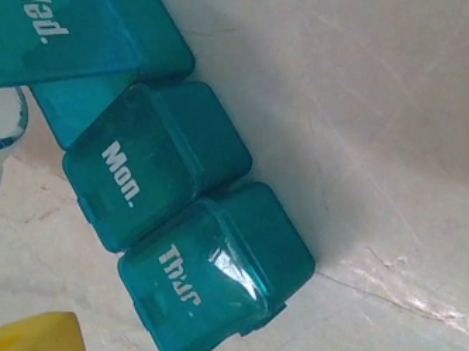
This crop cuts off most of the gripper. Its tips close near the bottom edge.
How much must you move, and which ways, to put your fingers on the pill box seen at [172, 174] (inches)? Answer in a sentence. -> Move 0.9 in to the left, 0.5 in up and 1.4 in forward.
